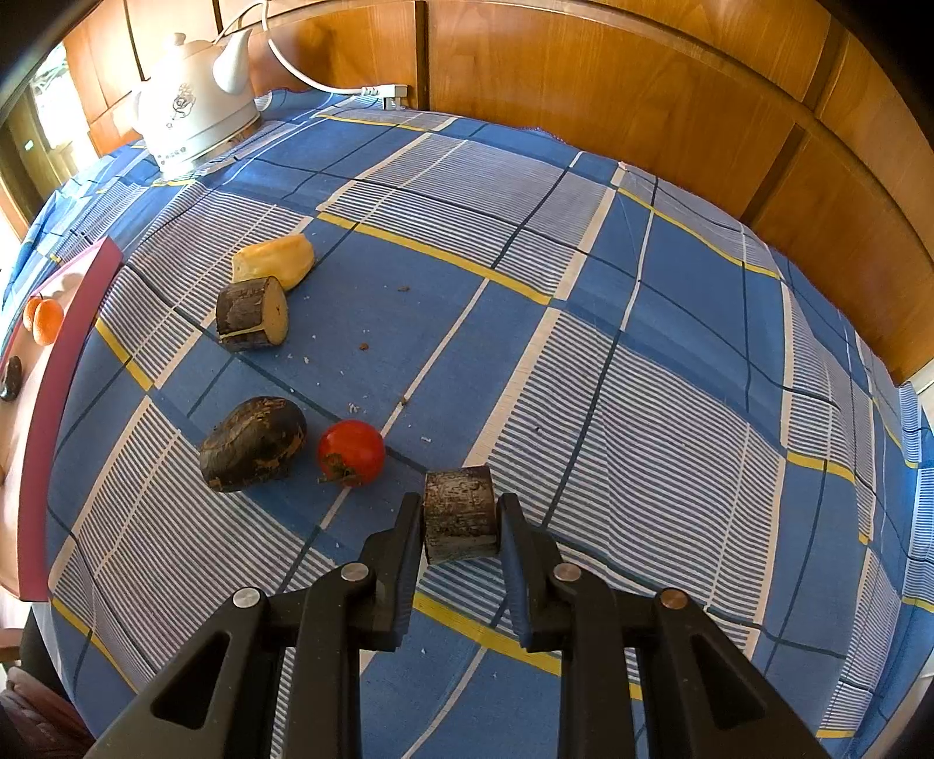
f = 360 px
[request] camera to the red tomato distance pls
No need to be exact.
[reply] Approx. 12 centimeters.
[request] Is the red tomato more than 1 centimeter in width? Yes or no?
[reply] Yes.
[request] Estimate the true distance between the red tomato at pixel (351, 453) and the dark oval fruit at pixel (253, 442). No need to be exact.
[reply] Approx. 4 centimeters.
